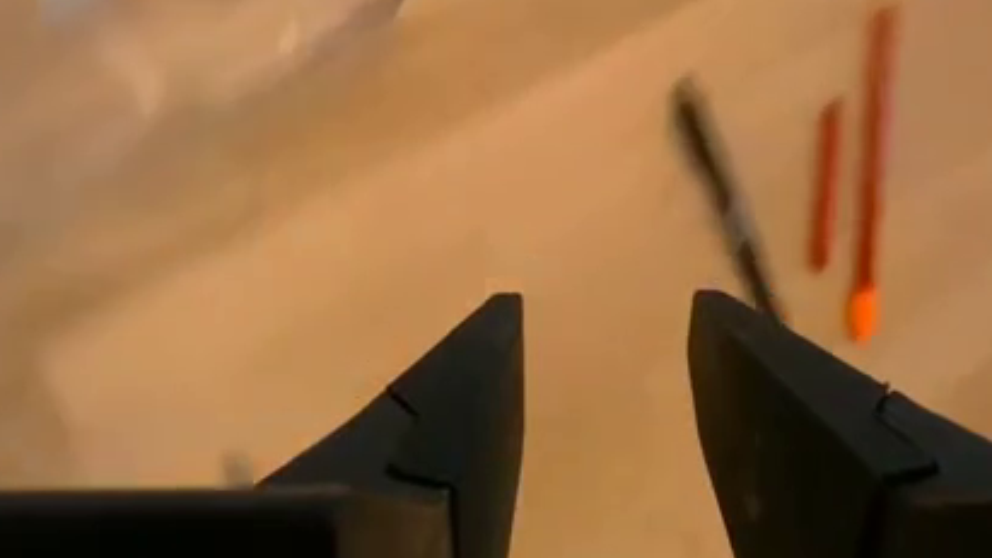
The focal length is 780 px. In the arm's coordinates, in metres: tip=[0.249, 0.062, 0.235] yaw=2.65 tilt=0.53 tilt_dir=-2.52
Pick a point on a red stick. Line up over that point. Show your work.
Red stick: at (826, 170)
Spot straight below the gripper: (418, 306)
Offset right in the image ≈ 0.204 m
Offset up in the image ≈ 0.067 m
Image right, in the arm's axes = (cos(yaw), sin(yaw)) = (cos(2.65), sin(2.65)) = (-0.882, 0.472)
Image up, in the arm's axes = (-sin(yaw), cos(yaw)) = (-0.472, -0.882)
Move = offset right × image right + offset up × image up = 0.204 × (-0.882, 0.472) + 0.067 × (-0.472, -0.882) = (-0.212, 0.037) m
Target = tip + move = (0.249, 0.062) + (-0.212, 0.037) = (0.037, 0.099) m
Distance to move = √((-0.212)² + 0.037²) = 0.215 m
Lined up before the move (within 0.02 m)? 0.215 ≥ 0.02, so no
